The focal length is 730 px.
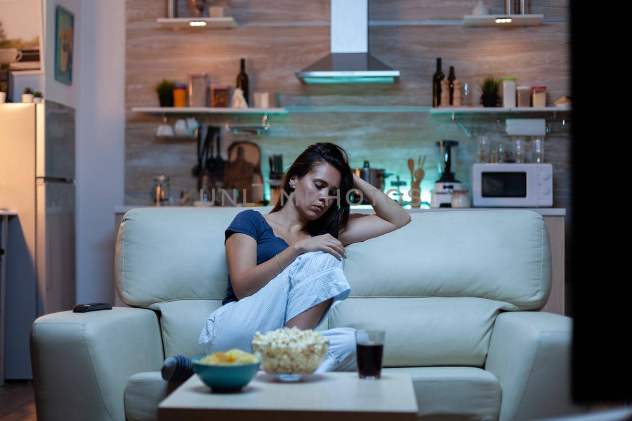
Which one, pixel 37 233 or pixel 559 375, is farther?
pixel 37 233

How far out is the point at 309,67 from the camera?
496 cm

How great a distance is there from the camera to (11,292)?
4.19 metres

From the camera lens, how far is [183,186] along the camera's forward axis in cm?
532

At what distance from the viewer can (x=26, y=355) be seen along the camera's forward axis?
4159mm

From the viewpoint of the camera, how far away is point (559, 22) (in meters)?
5.17

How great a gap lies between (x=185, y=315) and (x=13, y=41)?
292 centimetres

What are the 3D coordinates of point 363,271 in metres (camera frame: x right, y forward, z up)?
(0.16, 2.53, -0.21)

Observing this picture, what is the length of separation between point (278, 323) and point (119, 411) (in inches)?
19.9

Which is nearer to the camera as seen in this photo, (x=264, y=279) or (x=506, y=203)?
(x=264, y=279)

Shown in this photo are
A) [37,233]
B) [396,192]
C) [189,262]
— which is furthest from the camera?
[396,192]

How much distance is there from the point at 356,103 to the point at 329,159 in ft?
9.32

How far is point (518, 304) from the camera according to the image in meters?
2.44

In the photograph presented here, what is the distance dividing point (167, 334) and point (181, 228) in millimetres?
367

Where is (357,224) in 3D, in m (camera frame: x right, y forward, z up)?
(0.15, 2.58, -0.05)

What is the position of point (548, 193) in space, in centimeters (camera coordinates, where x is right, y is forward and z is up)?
(150, 473, 11)

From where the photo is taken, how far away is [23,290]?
4.18 meters

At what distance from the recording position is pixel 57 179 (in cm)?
445

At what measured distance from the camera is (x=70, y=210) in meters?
4.63

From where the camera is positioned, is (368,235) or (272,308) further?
(368,235)

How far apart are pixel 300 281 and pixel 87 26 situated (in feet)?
12.6

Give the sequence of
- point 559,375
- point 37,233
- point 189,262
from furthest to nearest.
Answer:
point 37,233, point 189,262, point 559,375

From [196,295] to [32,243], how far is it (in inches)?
81.6
